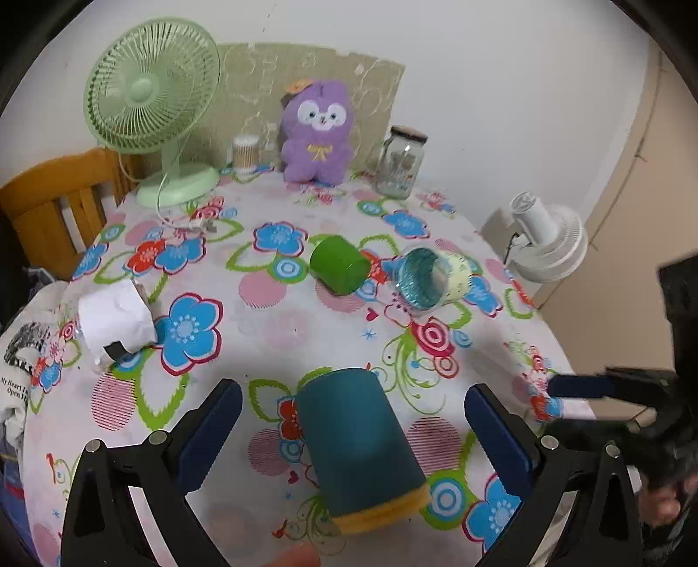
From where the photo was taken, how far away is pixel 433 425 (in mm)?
214

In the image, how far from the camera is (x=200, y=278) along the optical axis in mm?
271

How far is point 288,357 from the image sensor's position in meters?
0.233

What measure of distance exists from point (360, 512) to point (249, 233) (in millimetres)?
340

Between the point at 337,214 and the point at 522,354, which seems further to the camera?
the point at 337,214

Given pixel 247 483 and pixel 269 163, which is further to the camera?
pixel 269 163

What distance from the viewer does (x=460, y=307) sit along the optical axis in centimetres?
32.5

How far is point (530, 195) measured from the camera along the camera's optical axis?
0.587 meters

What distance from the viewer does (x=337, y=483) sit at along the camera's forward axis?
0.131 m

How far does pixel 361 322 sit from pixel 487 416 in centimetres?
19.5

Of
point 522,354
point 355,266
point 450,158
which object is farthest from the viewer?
point 450,158

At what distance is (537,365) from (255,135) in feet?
2.075

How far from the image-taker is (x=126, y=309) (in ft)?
0.528

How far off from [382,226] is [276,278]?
20.6 centimetres

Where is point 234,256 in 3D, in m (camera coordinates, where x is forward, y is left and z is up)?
(0.304, 0.144, 0.058)

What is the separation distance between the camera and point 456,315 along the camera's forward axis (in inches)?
12.31

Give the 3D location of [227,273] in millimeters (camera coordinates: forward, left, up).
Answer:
(284, 143, 34)

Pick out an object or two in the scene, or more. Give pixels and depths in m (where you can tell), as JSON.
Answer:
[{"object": "green desk fan", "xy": [153, 96]}, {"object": "small swab container", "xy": [245, 153], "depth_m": 0.439}, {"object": "glass jar", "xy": [399, 162]}, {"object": "green cup", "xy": [340, 264], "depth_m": 0.266}, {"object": "purple plush toy", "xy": [316, 131], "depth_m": 0.408}, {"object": "table", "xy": [271, 319], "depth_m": 0.257}]
